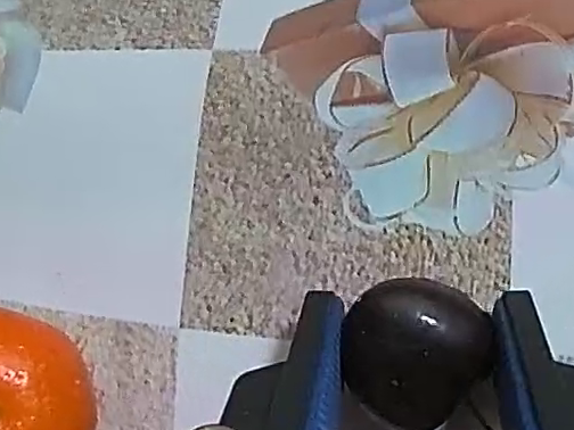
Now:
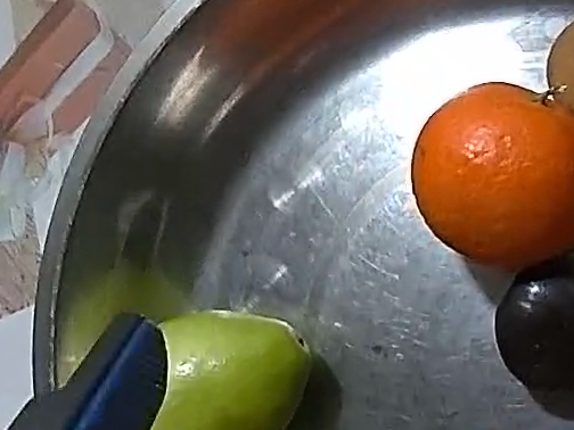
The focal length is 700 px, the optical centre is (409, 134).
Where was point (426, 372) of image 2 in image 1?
out of view
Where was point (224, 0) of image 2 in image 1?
out of view
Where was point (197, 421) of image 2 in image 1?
out of view
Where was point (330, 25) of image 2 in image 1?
out of view
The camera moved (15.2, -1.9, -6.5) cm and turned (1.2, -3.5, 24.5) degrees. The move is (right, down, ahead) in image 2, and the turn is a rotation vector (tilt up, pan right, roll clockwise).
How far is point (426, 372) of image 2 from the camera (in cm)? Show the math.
Match in image 1: out of view, so can't triangulate
Depth ~ 15.7 cm
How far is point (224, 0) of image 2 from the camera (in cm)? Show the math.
Match in image 1: out of view, so can't triangulate
Depth ~ 16.2 cm
